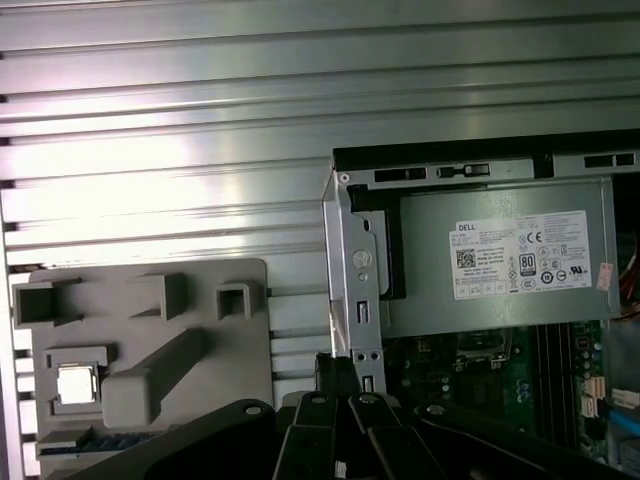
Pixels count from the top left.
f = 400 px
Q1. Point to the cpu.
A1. (79, 384)

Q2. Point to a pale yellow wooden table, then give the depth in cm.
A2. The camera can't see the pale yellow wooden table from here.

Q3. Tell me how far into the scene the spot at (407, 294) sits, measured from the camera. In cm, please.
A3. approximately 21.5 centimetres

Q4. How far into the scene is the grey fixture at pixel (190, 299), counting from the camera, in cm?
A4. approximately 36.7 centimetres

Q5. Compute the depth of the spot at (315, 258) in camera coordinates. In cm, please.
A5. approximately 37.1 centimetres

